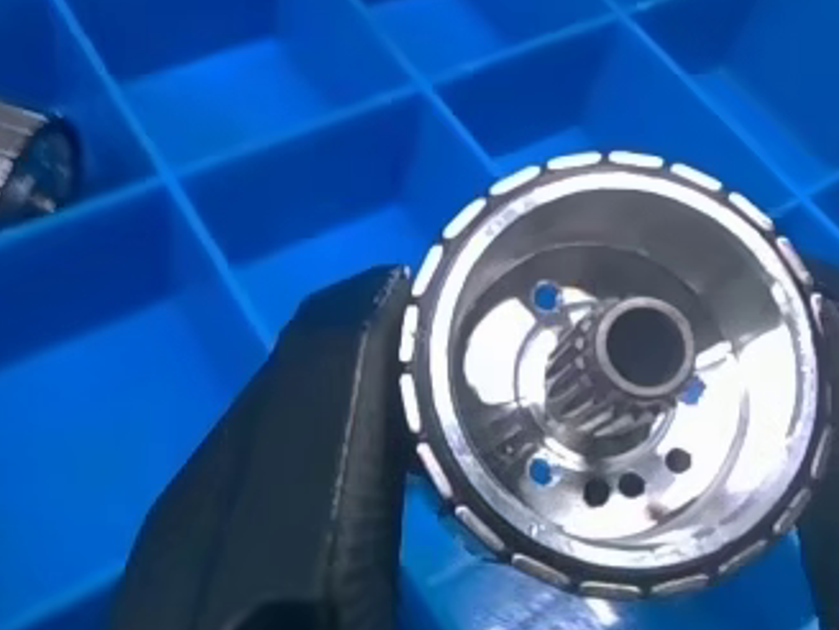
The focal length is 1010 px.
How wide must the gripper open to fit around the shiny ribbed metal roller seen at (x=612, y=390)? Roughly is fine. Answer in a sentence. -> The shiny ribbed metal roller seen at (x=612, y=390) is approximately 4 cm in width.
